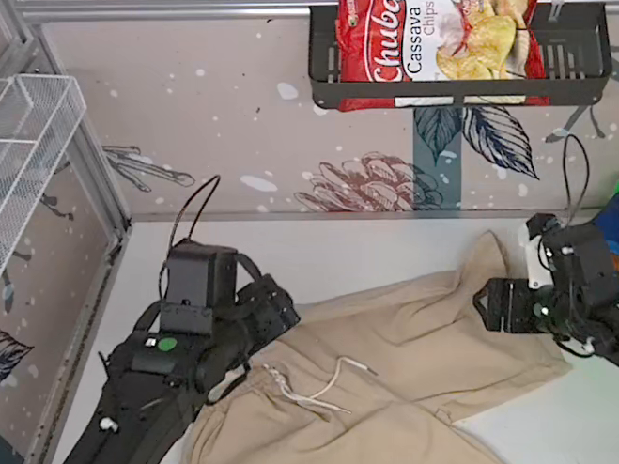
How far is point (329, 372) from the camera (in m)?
0.975
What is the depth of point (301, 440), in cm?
89.6
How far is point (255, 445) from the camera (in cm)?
91.5
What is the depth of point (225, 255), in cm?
64.9
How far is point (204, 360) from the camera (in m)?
0.585
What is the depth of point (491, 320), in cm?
84.3
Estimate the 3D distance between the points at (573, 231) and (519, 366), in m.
0.324
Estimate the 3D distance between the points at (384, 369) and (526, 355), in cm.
21.7
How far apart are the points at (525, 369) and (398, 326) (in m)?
0.210
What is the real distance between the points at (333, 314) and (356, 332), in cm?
4.6
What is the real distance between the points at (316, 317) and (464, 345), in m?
0.235
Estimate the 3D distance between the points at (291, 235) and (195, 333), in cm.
65.8
